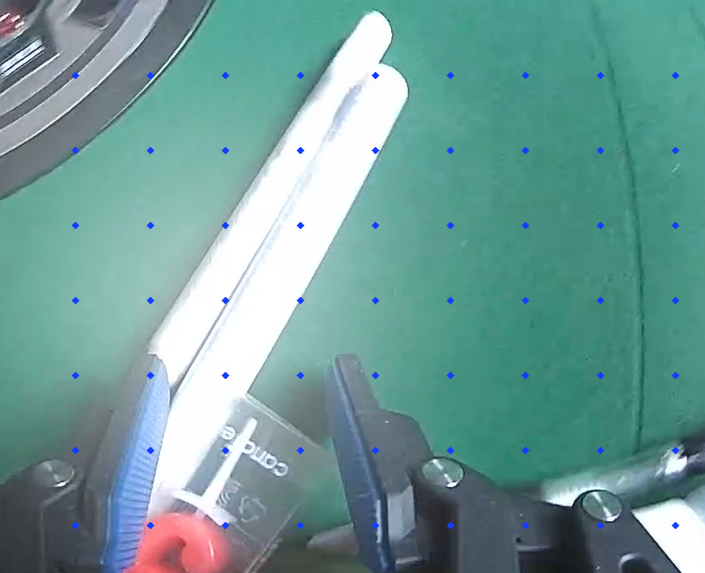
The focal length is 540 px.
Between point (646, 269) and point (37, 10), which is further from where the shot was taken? Point (37, 10)
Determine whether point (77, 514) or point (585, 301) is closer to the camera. Point (77, 514)
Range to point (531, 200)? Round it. 15 centimetres
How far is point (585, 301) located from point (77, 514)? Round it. 13 centimetres
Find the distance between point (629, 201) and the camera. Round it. 15 centimetres
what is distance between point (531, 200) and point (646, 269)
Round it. 4 centimetres
